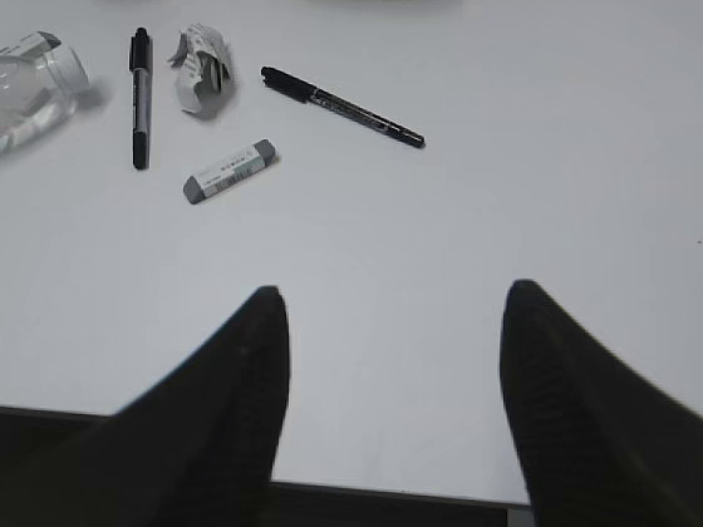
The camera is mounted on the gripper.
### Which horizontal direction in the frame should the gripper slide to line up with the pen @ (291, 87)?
left

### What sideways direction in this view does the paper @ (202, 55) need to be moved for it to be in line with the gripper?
right

